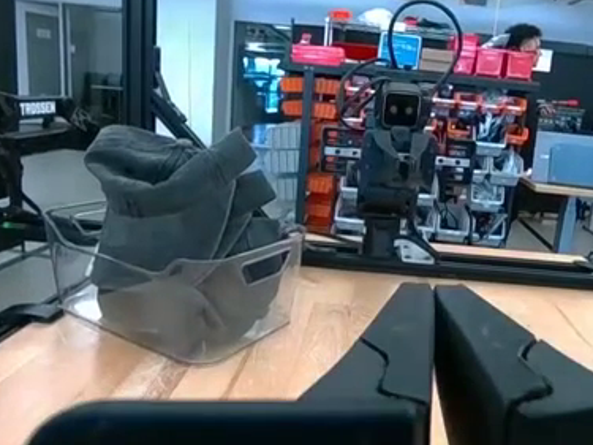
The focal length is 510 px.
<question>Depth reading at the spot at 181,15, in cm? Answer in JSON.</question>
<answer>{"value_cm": 495.7}</answer>
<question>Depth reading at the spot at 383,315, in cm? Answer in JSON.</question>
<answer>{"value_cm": 8.2}</answer>
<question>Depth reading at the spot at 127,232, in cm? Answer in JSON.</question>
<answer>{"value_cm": 55.2}</answer>
